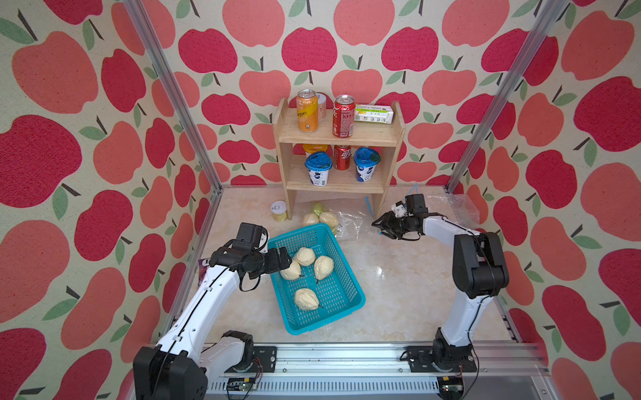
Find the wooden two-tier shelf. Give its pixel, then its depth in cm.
(343, 182), 95.5 cm
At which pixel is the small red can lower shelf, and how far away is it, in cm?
(341, 154), 92.2 cm
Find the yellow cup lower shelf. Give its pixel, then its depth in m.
(308, 149), 0.932 m
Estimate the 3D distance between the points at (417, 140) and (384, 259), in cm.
54.2
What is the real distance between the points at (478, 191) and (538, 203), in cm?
29.2
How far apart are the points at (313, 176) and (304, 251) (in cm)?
28.5
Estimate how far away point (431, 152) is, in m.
1.126
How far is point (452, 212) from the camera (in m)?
1.141
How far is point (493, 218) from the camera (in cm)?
96.0
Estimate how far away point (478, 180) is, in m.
1.061
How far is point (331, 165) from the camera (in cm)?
87.0
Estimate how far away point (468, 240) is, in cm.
54.3
